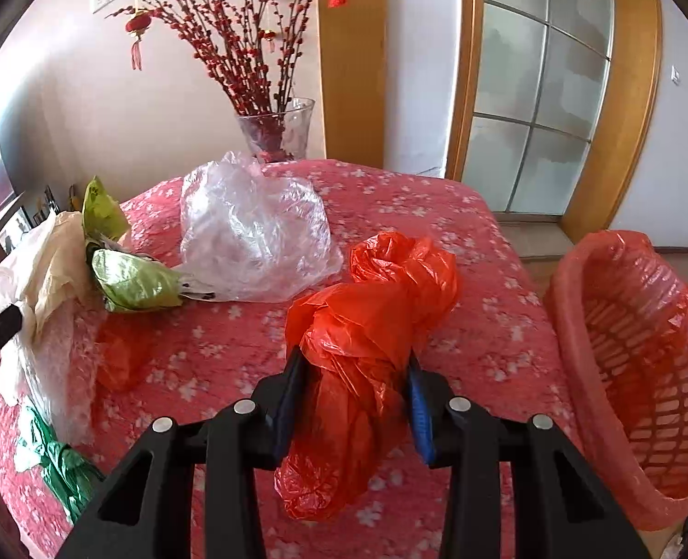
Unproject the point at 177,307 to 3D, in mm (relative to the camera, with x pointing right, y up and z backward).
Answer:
(-114, -19, -170)

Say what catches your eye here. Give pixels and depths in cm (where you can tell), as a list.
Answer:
- orange basket (638, 349)
- orange bag (367, 331): 10.0 cm

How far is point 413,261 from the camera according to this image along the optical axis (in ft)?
0.439

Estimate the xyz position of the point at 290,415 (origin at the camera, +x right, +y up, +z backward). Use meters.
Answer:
(-0.017, -0.043, -0.083)

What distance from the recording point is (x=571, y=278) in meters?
0.157

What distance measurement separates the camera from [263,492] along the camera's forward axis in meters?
0.098

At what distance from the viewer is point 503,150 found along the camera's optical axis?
1.042m

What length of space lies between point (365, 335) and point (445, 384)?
0.033 m

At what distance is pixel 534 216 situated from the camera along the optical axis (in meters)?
1.308

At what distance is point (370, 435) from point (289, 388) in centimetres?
3.2

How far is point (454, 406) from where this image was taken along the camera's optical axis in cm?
7.4

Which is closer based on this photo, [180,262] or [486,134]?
[180,262]

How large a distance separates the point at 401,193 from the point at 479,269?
0.103 metres

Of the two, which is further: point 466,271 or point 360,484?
point 466,271

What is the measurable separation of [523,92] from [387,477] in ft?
4.425

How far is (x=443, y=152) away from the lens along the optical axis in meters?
0.768

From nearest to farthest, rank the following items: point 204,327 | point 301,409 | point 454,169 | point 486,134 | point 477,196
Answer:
point 301,409 < point 204,327 < point 477,196 < point 454,169 < point 486,134

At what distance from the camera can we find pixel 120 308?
128 millimetres
